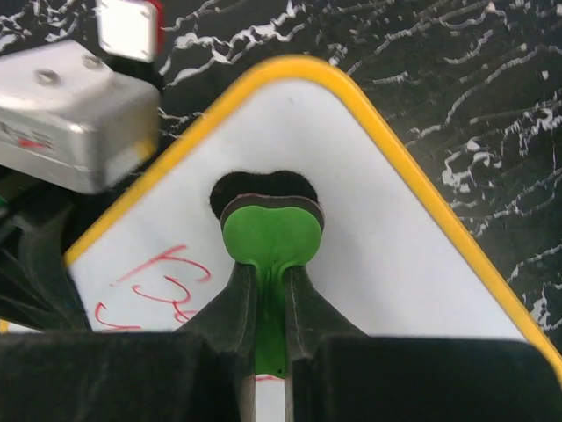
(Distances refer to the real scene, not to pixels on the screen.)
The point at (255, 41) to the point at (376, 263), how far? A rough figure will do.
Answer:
10in
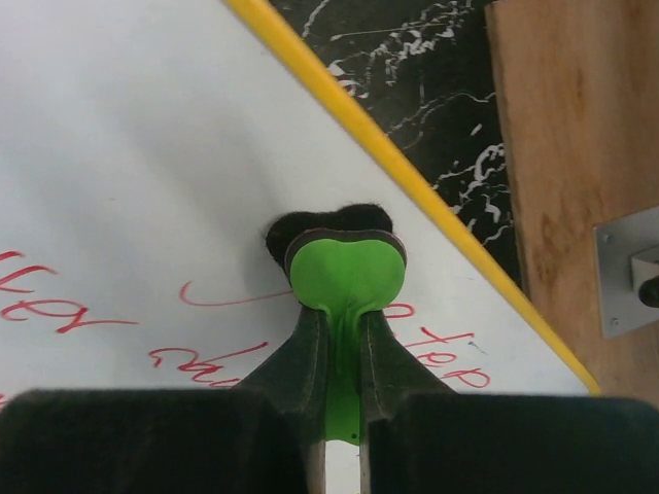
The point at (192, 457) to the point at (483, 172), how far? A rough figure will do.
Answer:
13in
